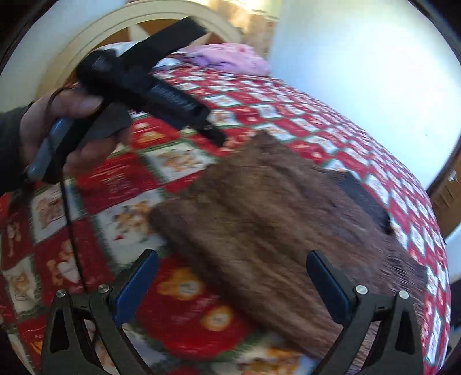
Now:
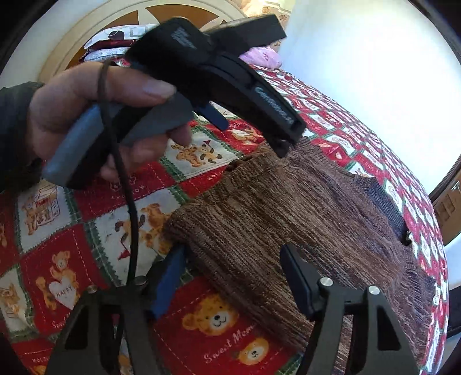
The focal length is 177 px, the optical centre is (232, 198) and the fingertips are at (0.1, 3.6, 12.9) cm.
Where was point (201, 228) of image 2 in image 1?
[177, 216]
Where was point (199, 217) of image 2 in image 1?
[174, 209]
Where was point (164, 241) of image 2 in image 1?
[150, 226]
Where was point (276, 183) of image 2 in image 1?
[240, 180]
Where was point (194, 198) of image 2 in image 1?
[173, 194]
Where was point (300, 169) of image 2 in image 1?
[268, 168]
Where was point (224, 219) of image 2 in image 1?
[194, 209]
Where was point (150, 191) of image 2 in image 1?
[141, 191]
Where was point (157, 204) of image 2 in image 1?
[145, 201]
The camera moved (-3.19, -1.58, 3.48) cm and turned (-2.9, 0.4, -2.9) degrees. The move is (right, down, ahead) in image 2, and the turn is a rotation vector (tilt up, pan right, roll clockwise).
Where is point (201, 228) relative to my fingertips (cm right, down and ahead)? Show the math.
Match in image 1: (177, 216)
Lens distortion: too large to triangulate
Depth by eye ≈ 12.9 cm
Right of the camera = (x - centre x) * depth / focal length = (201 - 232) * 12.9 / 177 = -2.3 cm
Down from the camera = (y - centre y) * depth / focal length = (228 - 198) * 12.9 / 177 = 2.2 cm
Offset = (right, down, depth) - fingertips = (-2.3, 2.2, 12.9) - (0.1, 3.6, 12.9) = (-2.4, -1.4, 0.0) cm
If I closed now, would that point be between the fingertips? maybe
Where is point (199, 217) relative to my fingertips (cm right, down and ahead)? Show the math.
Match in image 1: (174, 209)
Lens distortion: small
Corrected for the turn = (174, 209) rotated by (2.9, -0.4, 2.9) degrees = (172, 197)
Shift in x = 172 - 199 = -27 px
Pixels from centre = 172 - 232 = -60 px
Depth = (focal length * move right - pixels from centre * move ahead) / shift = (177 * (-3.19) - (-60) * 3.48) / (-27) = (-564.63 - (-208.8)) / (-27) = -355.83 / (-27) = 13.2 cm
Right of the camera = (x - centre x) * depth / focal length = (199 - 232) * 13.2 / 177 = -2.5 cm
Down from the camera = (y - centre y) * depth / focal length = (217 - 198) * 13.2 / 177 = 1.4 cm
Offset = (right, down, depth) - fingertips = (-2.5, 1.4, 13.2) - (0.1, 3.6, 12.9) = (-2.6, -2.2, 0.3) cm
If I closed now, would that point be between the fingertips? no
